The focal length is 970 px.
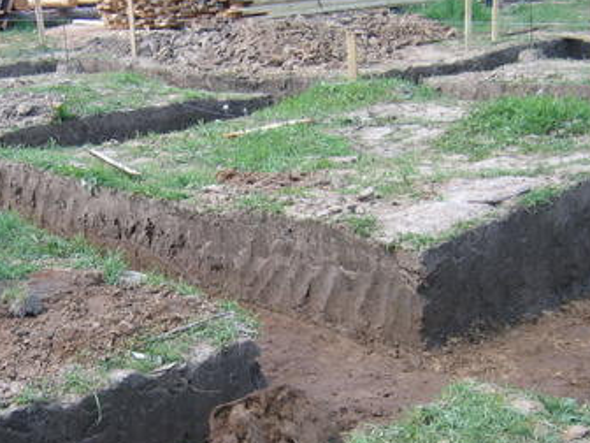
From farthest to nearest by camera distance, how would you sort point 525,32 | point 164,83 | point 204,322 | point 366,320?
point 525,32
point 164,83
point 366,320
point 204,322

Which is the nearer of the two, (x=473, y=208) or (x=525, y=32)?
(x=473, y=208)

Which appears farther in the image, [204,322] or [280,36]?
[280,36]

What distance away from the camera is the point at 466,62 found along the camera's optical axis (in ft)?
39.8

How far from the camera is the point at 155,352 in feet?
14.7

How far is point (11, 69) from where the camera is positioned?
13.6 m

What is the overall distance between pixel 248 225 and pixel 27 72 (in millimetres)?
8575

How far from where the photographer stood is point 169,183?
703 cm

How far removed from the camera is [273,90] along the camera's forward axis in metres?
11.4

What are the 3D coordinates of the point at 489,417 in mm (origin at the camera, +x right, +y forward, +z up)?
(760, 3840, -769)

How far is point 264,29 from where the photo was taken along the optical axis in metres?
13.6

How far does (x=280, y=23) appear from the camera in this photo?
13.8m

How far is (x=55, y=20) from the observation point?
19.5 meters

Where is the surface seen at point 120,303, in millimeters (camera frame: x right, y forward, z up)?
(-919, 5059, -429)

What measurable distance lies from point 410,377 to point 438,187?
1.69m

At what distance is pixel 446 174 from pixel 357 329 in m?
1.59

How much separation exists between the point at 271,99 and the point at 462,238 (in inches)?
209

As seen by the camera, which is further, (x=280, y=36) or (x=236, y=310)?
(x=280, y=36)

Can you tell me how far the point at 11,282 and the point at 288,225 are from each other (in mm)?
1733

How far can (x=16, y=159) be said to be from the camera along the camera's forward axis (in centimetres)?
784

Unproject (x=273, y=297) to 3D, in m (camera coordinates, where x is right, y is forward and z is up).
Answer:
(-0.14, 6.26, -0.49)

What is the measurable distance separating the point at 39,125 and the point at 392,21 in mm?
7119

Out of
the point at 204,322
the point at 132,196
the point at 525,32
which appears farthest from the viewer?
the point at 525,32
